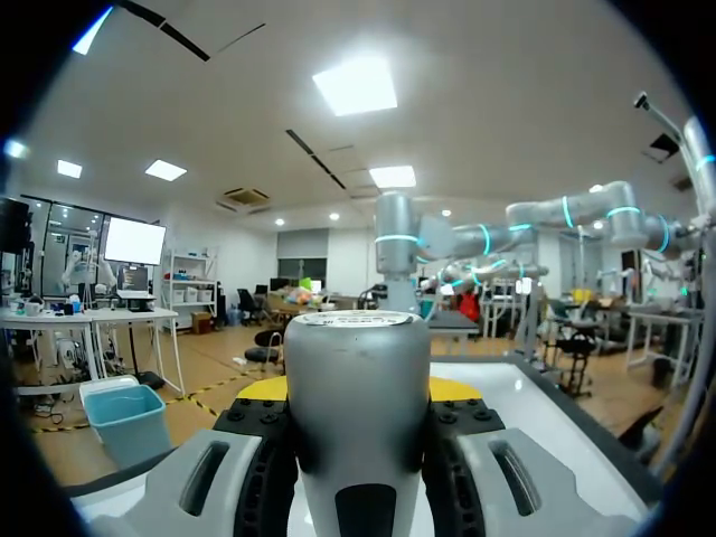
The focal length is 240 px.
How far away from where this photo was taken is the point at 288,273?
563.9 centimetres

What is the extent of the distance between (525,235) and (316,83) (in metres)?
1.809

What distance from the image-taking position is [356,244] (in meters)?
5.360

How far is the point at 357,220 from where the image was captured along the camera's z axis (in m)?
5.153

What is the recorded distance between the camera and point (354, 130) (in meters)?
2.180

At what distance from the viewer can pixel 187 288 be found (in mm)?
3696

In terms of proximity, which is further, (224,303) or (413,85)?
(224,303)

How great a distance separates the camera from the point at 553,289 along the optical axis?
4.196 metres

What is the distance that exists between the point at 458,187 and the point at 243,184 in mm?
3480

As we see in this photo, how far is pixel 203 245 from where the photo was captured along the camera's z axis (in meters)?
4.135

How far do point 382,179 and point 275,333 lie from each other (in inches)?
106.28

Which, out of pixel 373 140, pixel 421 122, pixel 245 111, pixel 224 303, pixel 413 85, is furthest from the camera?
pixel 224 303

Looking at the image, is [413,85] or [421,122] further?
[421,122]

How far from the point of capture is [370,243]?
17.364 feet

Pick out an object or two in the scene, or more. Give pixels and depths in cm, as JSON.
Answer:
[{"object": "silver tube probe", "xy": [360, 415], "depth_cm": 6.3}]

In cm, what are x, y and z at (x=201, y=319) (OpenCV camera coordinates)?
(-299.2, 79.0, 360.5)

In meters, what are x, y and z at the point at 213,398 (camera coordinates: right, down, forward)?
(-1.284, 1.043, 1.526)

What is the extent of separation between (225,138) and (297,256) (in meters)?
3.752
